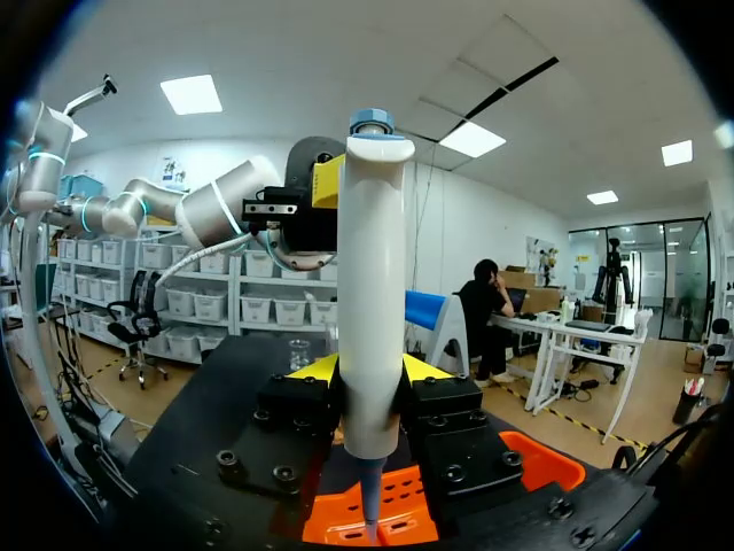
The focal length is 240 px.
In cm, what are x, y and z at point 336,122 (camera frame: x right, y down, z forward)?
(-38.2, -157.3, 226.8)

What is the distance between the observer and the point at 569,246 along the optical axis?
4467mm

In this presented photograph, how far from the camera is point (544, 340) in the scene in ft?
4.679

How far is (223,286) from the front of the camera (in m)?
2.203

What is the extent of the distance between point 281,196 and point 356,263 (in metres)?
0.128

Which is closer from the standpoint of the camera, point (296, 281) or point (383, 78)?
point (383, 78)

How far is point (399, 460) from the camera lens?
297 mm

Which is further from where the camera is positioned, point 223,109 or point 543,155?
point 543,155

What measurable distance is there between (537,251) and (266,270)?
4.590m

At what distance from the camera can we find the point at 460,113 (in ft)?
6.234

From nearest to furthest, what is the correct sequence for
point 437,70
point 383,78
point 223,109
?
point 437,70, point 383,78, point 223,109

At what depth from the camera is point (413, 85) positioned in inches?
63.36

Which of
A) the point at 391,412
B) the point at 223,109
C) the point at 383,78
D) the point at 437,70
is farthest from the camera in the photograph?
the point at 223,109

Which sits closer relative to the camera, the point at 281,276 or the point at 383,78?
the point at 383,78

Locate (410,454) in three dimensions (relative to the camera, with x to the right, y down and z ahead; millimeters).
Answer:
(64, 312, 314)

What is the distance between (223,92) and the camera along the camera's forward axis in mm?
1513

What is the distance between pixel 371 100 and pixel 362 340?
7.856ft

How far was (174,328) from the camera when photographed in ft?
5.948

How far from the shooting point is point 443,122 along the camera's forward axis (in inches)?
83.40

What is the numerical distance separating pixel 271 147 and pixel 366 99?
1.326 meters

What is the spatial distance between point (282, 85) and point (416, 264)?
2.537 meters

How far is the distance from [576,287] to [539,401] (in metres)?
3.691

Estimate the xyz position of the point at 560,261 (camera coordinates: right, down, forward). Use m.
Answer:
(4.252, -0.147, 4.254)
